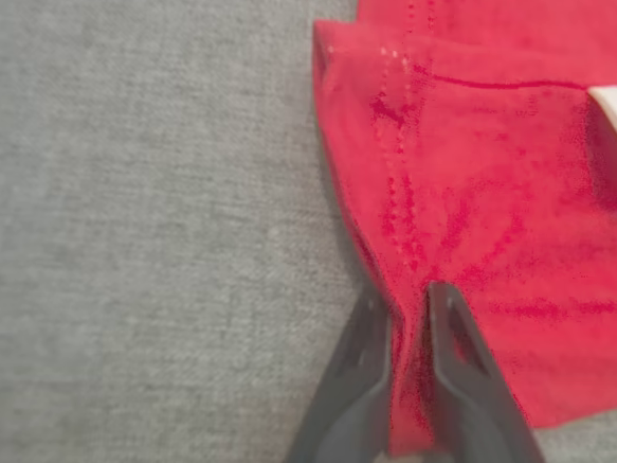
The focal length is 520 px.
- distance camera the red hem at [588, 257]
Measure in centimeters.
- 9.7 centimeters.
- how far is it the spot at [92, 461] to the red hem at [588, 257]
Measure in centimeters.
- 9.6 centimeters.
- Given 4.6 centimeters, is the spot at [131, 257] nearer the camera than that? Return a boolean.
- False
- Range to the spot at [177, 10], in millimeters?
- 123 millimeters.
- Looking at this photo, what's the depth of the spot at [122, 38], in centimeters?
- 11.9 centimeters.
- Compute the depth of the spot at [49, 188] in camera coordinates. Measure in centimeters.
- 10.3 centimeters.
